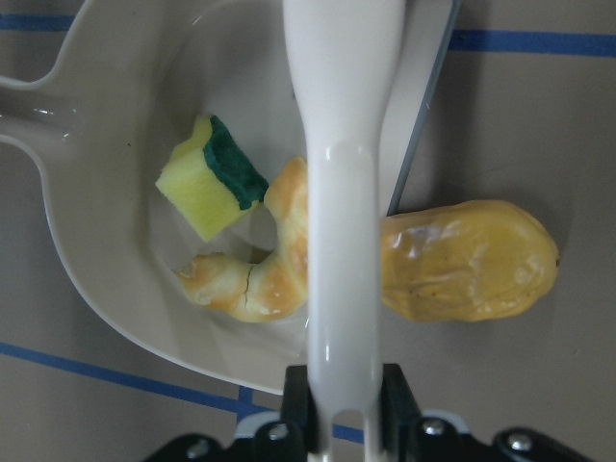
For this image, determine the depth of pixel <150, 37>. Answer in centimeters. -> 26
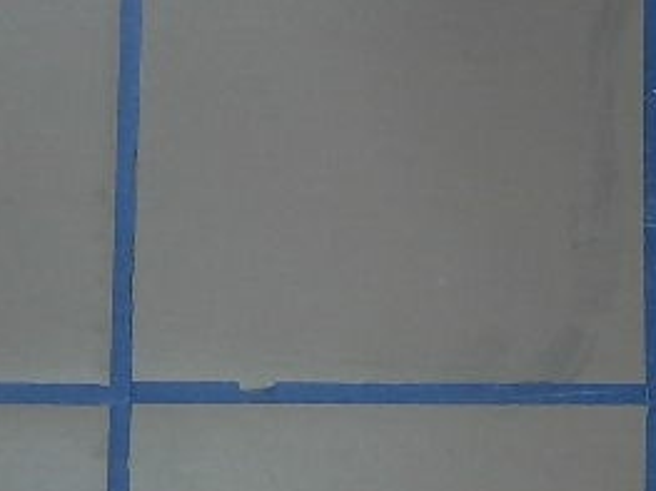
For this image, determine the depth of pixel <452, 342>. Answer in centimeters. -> 52
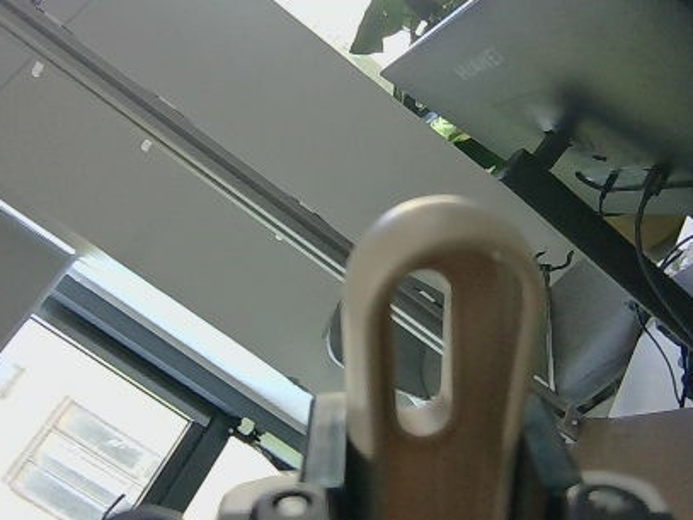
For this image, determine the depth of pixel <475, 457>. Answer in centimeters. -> 14
